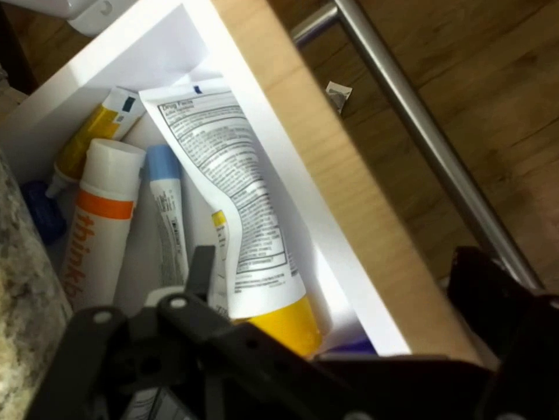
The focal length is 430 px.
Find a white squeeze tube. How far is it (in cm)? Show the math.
Location: (108, 185)
Edge pixels: (73, 220), (127, 233)
Size in the image = sqrt((127 - 73)^2 + (233 - 220)^2) = 56 px
True size ≈ 3.2 cm
Depth = focal length * true size / size in the image = 430 * 3.2 / 56 = 24.6 cm
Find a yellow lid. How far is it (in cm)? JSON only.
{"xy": [290, 325], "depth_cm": 20.6}
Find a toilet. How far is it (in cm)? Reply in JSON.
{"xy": [95, 19], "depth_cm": 120.0}
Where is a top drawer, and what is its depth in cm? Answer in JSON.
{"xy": [142, 53], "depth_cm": 22.2}
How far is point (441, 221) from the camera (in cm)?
92.1
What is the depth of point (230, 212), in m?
0.231
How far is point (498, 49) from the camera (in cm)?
89.9
